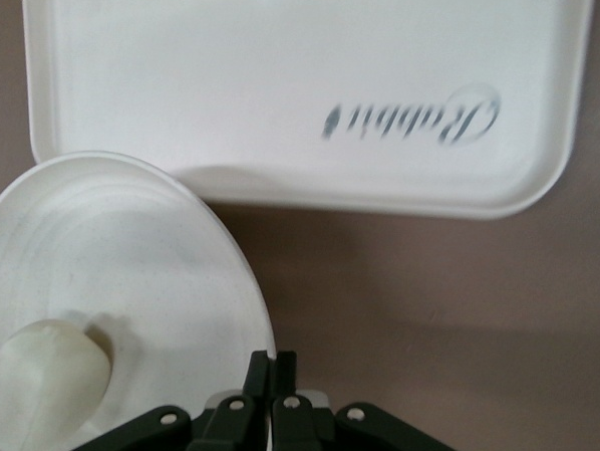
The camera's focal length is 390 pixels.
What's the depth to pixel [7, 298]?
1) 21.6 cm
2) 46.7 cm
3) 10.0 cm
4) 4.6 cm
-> 1) 21.6 cm
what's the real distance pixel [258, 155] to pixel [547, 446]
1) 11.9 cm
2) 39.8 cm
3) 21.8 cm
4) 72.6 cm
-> 3) 21.8 cm
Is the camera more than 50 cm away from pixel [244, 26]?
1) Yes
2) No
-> 2) No
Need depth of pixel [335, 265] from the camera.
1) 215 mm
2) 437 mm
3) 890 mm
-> 1) 215 mm
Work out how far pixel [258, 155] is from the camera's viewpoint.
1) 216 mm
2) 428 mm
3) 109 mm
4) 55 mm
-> 1) 216 mm
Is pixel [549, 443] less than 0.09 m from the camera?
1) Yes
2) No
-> 2) No
